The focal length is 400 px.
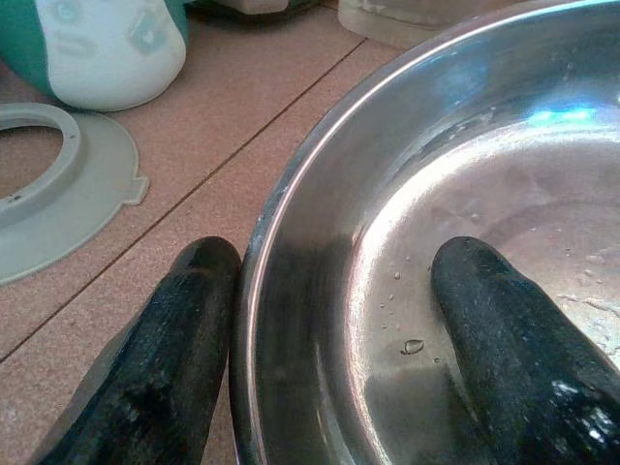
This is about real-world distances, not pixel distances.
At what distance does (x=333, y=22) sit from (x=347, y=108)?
0.565ft

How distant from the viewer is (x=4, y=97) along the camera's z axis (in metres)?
0.181

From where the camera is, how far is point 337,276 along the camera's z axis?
0.366ft

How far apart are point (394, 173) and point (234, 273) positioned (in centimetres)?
6.0

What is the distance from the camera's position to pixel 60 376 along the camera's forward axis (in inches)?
4.22

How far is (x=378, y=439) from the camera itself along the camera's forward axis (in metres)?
0.092

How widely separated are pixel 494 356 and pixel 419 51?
0.082m

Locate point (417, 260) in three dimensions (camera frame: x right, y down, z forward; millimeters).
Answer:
(32, 8, 115)

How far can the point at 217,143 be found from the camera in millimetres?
170

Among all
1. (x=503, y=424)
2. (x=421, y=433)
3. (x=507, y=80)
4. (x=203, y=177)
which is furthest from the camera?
(x=203, y=177)

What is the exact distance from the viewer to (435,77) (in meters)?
0.109

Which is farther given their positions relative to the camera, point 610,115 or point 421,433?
point 610,115

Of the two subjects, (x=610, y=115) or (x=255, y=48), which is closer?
(x=610, y=115)

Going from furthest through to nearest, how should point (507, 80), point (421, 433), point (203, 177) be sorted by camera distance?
1. point (203, 177)
2. point (507, 80)
3. point (421, 433)

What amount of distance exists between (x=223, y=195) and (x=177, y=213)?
19 millimetres

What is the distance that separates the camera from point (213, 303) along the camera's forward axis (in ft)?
0.248

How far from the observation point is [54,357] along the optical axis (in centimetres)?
11.0

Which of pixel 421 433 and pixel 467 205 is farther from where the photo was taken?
pixel 467 205

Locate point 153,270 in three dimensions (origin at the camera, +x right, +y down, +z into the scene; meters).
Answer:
(-0.053, 0.012, 0.129)

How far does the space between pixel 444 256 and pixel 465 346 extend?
0.090ft

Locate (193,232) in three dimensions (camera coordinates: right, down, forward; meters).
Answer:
(-0.042, -0.001, 0.139)

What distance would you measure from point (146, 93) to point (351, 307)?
0.450 feet

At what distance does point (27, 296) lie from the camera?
0.122 metres
